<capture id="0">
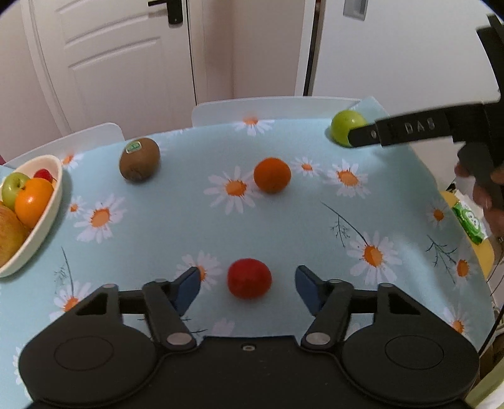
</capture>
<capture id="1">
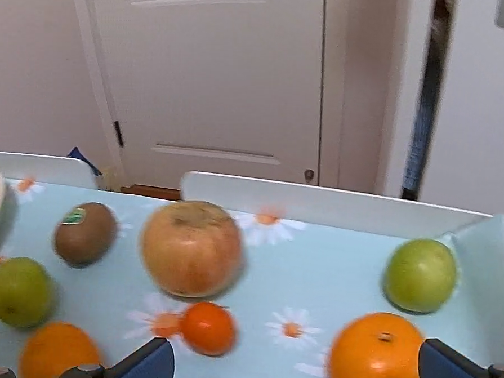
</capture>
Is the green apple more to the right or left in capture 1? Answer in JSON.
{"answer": "right"}
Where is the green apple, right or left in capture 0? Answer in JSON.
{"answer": "right"}
